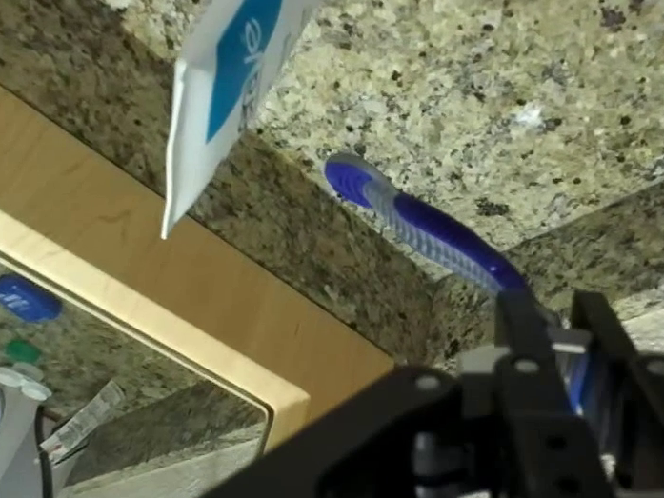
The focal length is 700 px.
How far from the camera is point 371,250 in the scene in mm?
470

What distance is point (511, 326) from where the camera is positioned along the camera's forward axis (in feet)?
0.48

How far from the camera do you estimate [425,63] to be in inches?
14.46

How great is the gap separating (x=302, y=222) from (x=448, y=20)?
0.510ft

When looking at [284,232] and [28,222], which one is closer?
[28,222]

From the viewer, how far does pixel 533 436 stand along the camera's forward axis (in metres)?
0.10

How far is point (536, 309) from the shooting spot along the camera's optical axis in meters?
0.15

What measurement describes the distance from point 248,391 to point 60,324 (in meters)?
0.36

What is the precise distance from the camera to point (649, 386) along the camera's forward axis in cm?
11.5

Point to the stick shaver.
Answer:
(433,227)

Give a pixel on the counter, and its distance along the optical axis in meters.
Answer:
(633, 37), 0.321 meters

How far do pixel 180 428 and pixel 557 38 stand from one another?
0.51 metres

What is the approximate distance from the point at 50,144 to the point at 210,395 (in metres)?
0.38

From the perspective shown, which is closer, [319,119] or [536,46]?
[536,46]

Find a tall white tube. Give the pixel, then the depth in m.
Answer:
[243,55], 0.186 m

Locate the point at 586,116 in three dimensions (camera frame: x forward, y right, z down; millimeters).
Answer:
(363, 137, -72)

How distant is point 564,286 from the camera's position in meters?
0.39

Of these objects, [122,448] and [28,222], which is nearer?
[28,222]

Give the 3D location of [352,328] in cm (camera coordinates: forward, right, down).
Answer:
(43.0, 1.3, 4.9)

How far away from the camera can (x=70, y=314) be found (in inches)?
26.29
